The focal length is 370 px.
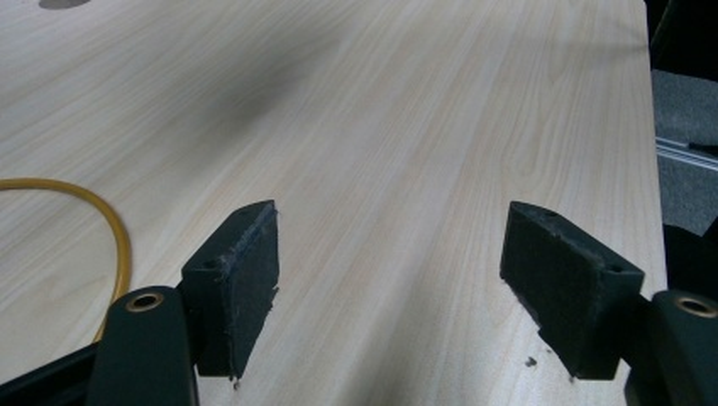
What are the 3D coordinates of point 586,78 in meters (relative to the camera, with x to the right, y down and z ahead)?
(0.172, -0.095, 0.276)

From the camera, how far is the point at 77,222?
18.9 centimetres

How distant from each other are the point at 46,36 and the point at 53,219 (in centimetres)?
21.2

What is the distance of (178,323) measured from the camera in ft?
0.20

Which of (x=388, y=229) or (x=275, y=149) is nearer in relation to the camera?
(x=388, y=229)

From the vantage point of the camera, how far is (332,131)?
0.773 ft

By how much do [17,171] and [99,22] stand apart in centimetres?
18.1

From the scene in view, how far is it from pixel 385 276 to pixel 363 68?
175 mm

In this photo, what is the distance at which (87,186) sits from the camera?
0.20m

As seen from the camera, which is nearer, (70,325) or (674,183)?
(70,325)

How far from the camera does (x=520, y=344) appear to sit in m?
0.15

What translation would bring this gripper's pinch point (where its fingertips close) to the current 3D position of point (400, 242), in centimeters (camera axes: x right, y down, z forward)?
(1.1, 1.2, 7.0)

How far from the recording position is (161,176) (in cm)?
20.9

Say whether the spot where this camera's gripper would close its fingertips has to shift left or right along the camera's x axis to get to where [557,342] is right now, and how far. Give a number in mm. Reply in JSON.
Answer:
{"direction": "right", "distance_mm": 35}

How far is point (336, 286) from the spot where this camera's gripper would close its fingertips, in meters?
0.07

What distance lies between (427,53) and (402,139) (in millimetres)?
107

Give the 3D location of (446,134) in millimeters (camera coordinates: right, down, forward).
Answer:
(55, -44, 235)

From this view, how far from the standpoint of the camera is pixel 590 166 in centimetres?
21.8

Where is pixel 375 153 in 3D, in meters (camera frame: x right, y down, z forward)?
(0.010, -0.030, 0.223)

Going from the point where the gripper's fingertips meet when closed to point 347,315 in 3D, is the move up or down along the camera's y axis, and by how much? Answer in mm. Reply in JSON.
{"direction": "down", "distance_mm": 41}

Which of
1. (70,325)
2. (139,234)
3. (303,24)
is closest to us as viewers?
(70,325)

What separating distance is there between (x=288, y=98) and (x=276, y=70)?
3.8 centimetres

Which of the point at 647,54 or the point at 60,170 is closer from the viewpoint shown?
the point at 60,170

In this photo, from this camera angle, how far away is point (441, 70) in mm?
280

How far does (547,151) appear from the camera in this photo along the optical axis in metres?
0.23

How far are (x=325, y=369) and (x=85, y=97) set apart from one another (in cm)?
25.1

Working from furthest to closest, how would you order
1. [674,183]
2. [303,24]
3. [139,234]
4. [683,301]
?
[674,183]
[303,24]
[139,234]
[683,301]
